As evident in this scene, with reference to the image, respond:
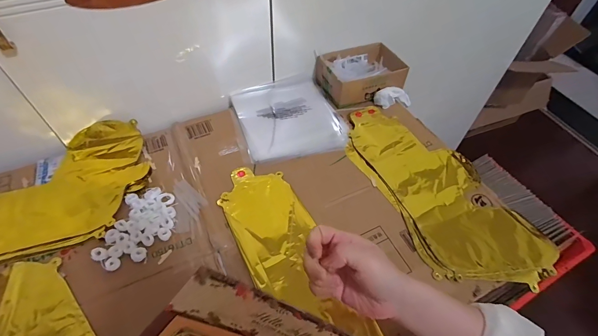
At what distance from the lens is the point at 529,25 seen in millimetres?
1084

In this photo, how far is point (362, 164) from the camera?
2.117 ft

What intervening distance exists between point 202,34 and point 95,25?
0.602 feet

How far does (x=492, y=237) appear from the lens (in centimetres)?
56.6

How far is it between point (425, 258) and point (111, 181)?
22.55 inches

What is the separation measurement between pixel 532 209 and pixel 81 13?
1205 mm

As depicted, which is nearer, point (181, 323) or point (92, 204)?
point (181, 323)

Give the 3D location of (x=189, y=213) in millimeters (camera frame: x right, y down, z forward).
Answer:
(-192, 80, 555)

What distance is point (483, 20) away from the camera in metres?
1.13

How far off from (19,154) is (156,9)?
0.38 meters

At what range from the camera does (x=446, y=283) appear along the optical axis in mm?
509

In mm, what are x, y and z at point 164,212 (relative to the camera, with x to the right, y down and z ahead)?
(-234, 77, 550)

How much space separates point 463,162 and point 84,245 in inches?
28.43

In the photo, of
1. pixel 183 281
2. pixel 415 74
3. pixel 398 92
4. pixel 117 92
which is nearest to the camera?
pixel 183 281

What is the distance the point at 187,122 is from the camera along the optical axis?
70.7 centimetres

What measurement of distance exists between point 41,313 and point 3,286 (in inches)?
3.20

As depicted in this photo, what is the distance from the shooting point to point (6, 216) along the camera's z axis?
21.57 inches

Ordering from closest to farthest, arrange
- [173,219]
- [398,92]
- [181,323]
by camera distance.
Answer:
1. [181,323]
2. [173,219]
3. [398,92]

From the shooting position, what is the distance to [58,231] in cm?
52.4

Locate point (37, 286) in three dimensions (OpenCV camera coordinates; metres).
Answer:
(-0.388, 0.176, 0.469)

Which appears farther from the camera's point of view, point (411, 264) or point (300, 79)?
point (300, 79)

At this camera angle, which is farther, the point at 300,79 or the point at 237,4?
the point at 300,79

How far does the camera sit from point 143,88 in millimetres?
641
